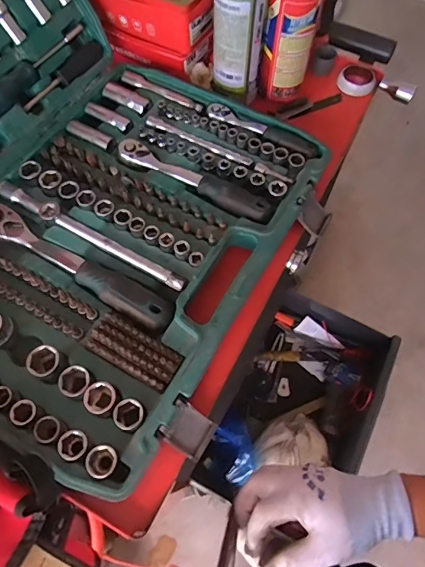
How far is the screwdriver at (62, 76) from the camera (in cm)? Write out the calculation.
Opposite edges: (23, 108), (100, 45)
Actual size across the view ≈ 12.9 cm
Size in pixels = √((100 − 23)² + (108 − 45)²) = 99 px
Focal length ≈ 410 px
Depth = focal length × actual size / size in pixels = 410 × 12.9 / 99 = 53.4 cm
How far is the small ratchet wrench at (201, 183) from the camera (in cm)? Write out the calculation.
Opposite edges: (119, 143), (271, 217)
Actual size across the view ≈ 20.0 cm
Size in pixels = √((271 − 119)² + (217 − 143)²) = 169 px
Depth = focal length × actual size / size in pixels = 410 × 20.0 / 169 = 48.5 cm
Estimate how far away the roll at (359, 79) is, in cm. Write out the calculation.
Opposite edges: (336, 81), (376, 81)
Actual size across the view ≈ 6.0 cm
Size in pixels = 376 − 336 = 40 px
Depth = focal length × actual size / size in pixels = 410 × 6.0 / 40 = 61.5 cm
